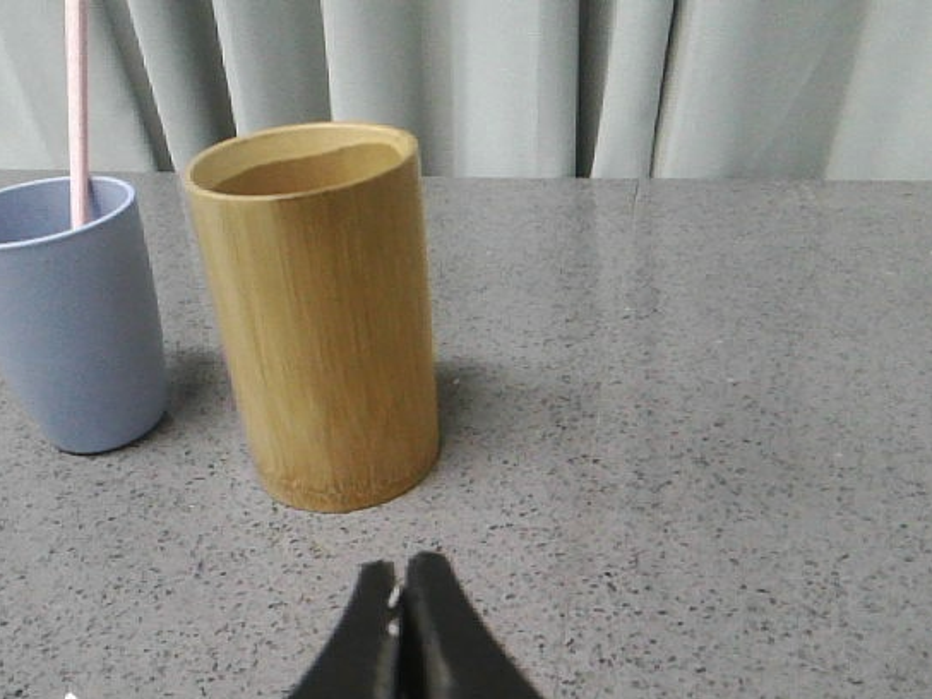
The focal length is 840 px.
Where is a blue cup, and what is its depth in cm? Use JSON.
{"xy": [59, 298], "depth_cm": 32.0}
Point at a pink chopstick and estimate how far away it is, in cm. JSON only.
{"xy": [74, 64], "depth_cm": 34.2}
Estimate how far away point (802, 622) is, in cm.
26.6
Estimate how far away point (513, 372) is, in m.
0.40
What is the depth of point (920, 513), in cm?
30.2
